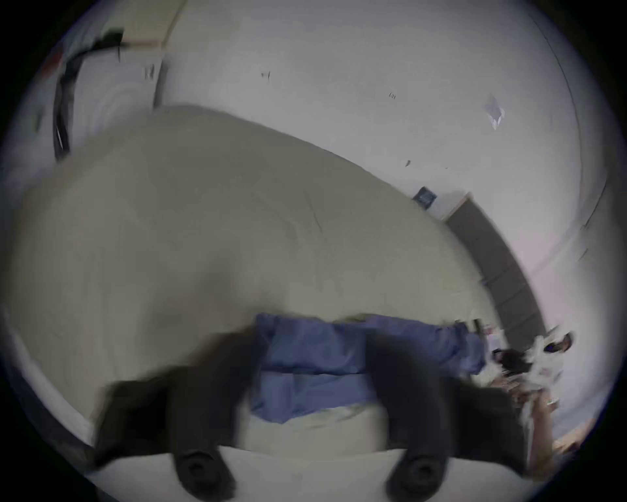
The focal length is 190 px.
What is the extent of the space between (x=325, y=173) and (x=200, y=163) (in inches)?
16.66

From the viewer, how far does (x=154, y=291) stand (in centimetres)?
16.4

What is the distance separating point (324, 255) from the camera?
0.34 metres

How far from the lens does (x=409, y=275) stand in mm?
451

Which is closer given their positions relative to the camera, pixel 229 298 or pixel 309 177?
pixel 229 298

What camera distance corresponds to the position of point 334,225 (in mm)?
420

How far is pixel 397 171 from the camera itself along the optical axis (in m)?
1.04

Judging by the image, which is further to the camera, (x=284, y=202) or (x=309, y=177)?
(x=309, y=177)

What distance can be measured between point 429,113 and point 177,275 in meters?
1.31

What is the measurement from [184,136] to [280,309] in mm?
579

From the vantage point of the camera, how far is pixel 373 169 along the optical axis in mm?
1040

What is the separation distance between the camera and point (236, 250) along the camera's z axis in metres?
0.26

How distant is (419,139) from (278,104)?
83.4cm

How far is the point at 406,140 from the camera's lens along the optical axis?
88.5cm

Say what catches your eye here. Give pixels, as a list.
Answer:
- shirt (311,367)

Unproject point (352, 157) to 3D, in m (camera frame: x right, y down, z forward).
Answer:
(0.228, -0.558, 0.988)

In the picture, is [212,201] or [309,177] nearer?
[212,201]

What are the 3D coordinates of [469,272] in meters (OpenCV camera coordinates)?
(0.848, 0.110, 0.778)
